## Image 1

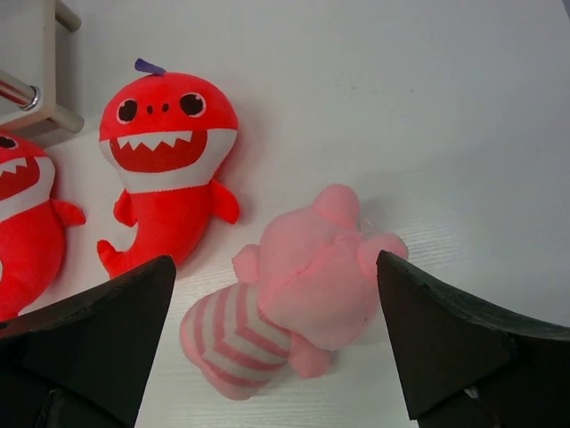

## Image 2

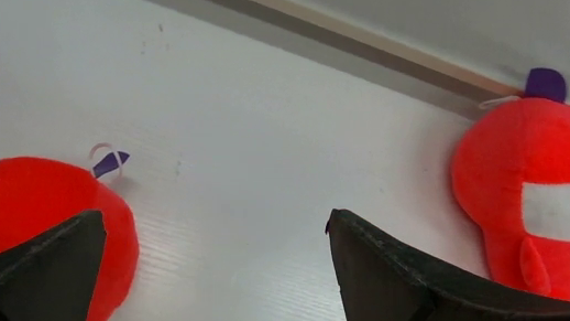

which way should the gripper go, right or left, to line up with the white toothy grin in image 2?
Right
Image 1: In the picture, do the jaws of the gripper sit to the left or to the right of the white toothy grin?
Right
